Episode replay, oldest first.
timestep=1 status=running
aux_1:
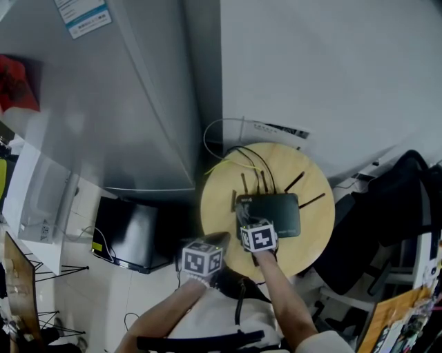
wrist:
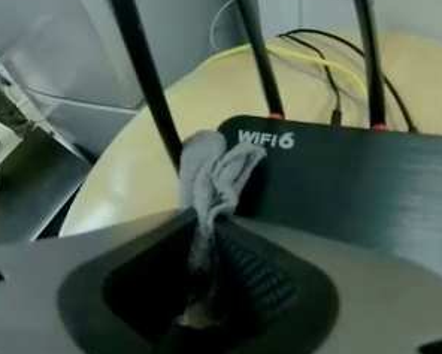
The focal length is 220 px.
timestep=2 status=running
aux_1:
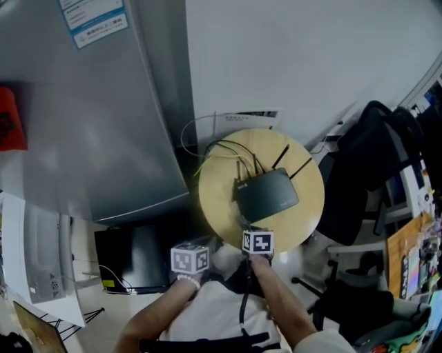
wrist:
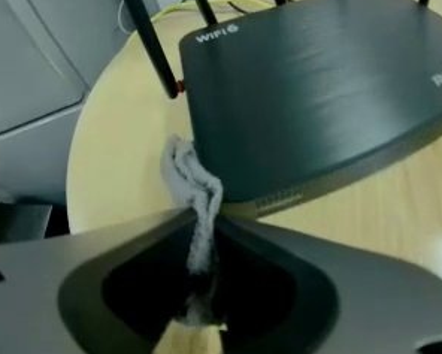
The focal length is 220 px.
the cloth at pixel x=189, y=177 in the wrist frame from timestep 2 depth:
12.8cm
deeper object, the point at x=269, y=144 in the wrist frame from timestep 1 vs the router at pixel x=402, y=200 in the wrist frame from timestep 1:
The point at x=269, y=144 in the wrist frame from timestep 1
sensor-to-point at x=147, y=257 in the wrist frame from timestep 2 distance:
8.2cm
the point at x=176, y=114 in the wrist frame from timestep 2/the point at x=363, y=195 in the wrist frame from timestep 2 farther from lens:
The point at x=176, y=114 in the wrist frame from timestep 2
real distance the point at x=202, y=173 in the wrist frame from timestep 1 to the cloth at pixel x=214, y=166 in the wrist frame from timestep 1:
0.8cm
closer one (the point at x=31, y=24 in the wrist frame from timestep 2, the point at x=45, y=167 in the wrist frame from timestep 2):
The point at x=31, y=24 in the wrist frame from timestep 2
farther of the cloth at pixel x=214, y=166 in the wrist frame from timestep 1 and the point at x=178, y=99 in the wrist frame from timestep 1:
The point at x=178, y=99 in the wrist frame from timestep 1
